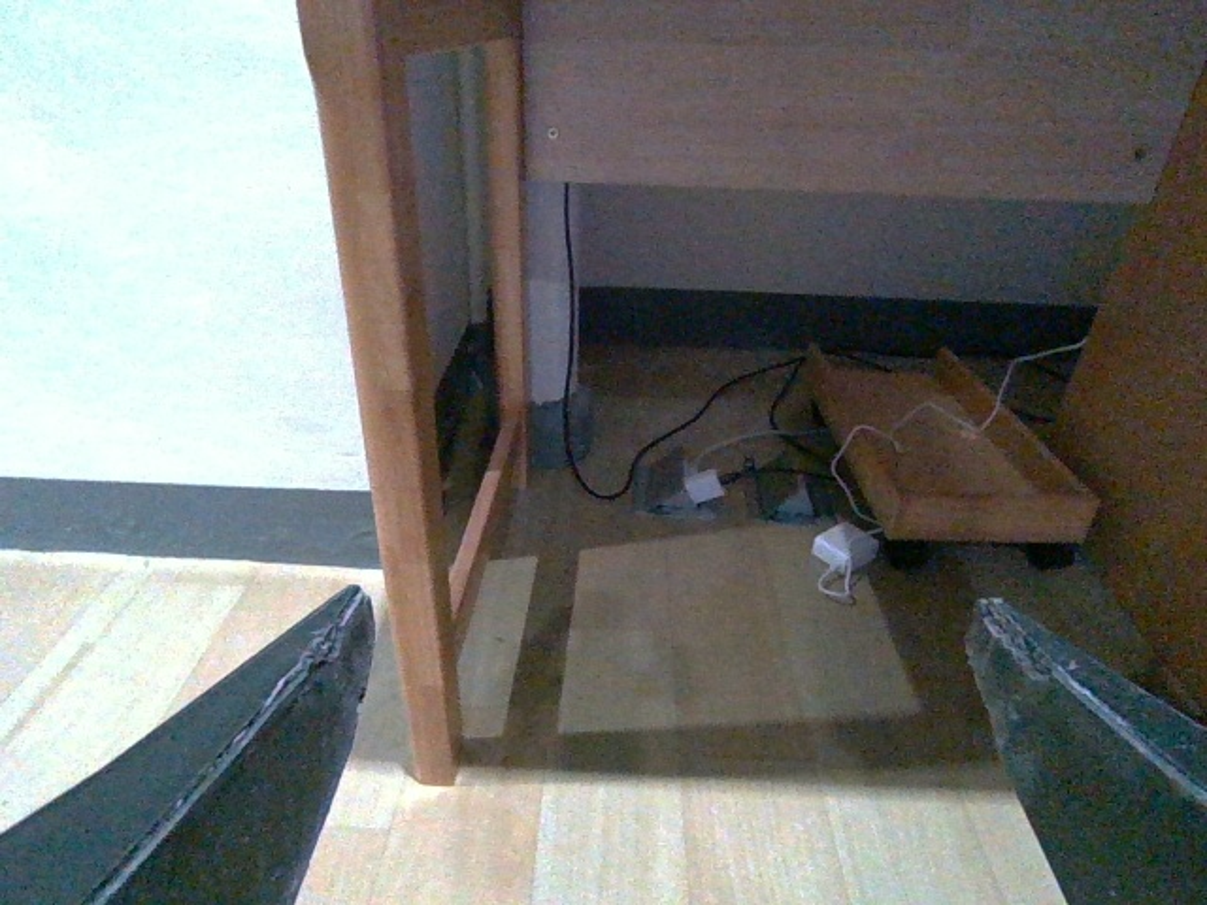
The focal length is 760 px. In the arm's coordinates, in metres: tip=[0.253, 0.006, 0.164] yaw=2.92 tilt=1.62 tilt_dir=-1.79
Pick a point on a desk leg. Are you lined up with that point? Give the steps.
Desk leg: pixel (387, 378)
Going straight down, the gripper lands: below the picture
Offset right in the picture: about -0.132 m
Offset up in the picture: about 0.335 m
Picture right, in the arm's axes = (cos(yaw), sin(yaw)) = (cos(2.92), sin(2.92)) = (-0.976, 0.220)
Picture up, in the arm's axes = (-sin(yaw), cos(yaw)) = (-0.220, -0.976)
Move = offset right * picture right + offset up * picture up = -0.132 * (-0.976, 0.220) + 0.335 * (-0.220, -0.976) = (0.055, -0.356) m
New position = tip + move = (0.253, 0.006) + (0.055, -0.356) = (0.308, -0.350) m
Distance to move = sqrt(0.055^2 + (-0.356)^2) = 0.360 m
Lined up (within 0.02 m)? 0.360 >= 0.02, so no
